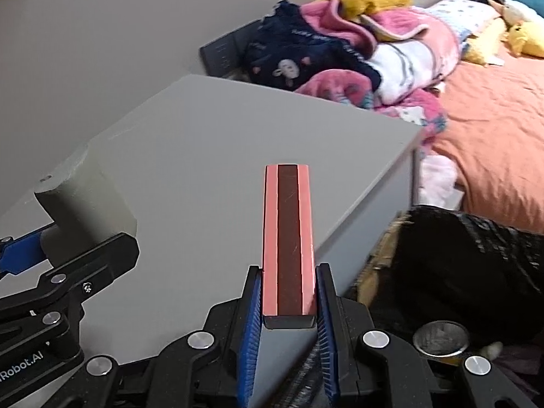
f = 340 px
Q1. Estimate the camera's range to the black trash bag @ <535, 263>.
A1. It's about 30.4 cm away.

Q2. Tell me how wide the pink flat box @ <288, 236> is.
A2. Close to 1.8 cm.

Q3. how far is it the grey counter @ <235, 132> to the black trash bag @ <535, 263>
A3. Around 40.2 cm, point to point.

